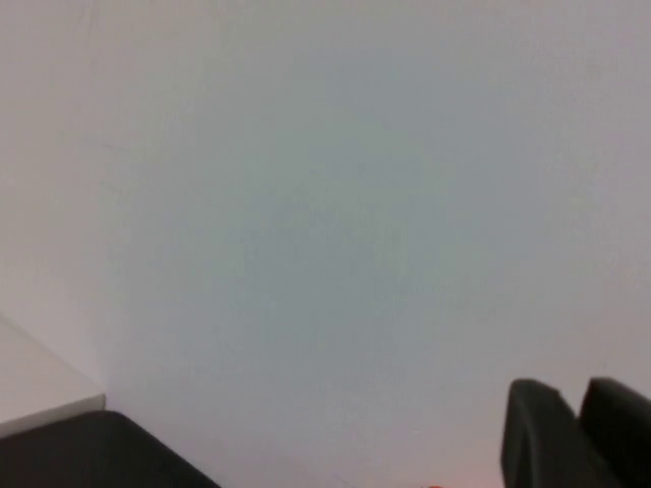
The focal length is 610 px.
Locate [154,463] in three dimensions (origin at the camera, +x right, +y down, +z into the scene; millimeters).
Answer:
(-159, 207, 601)

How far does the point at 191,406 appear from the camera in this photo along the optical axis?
591 millimetres

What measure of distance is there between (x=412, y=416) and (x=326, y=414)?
0.250 feet

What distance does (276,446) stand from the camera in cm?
53.9

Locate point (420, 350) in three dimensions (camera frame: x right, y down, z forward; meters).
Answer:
(0.076, 0.073, 0.449)

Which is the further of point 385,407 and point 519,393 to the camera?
point 385,407

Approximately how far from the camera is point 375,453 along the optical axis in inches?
18.99

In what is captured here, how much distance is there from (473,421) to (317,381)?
128mm

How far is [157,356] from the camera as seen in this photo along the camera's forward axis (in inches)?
23.89

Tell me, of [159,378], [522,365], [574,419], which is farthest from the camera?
[159,378]

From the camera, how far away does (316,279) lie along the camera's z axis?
48.7 cm

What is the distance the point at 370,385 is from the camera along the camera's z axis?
47.1 cm

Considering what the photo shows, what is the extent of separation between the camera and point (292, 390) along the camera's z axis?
1.694 ft

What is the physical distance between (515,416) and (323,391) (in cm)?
39.8

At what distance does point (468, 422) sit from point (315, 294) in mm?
149

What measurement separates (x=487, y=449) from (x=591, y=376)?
8.9 cm

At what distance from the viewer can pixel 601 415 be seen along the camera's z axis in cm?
11.0

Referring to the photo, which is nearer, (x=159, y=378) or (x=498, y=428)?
(x=498, y=428)

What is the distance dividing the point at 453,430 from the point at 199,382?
0.25 m

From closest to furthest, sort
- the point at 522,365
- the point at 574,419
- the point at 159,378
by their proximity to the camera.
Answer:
the point at 574,419 < the point at 522,365 < the point at 159,378

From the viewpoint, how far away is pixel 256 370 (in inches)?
21.15

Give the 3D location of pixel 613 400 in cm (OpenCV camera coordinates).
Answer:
(5.1, 2.6, 10.6)
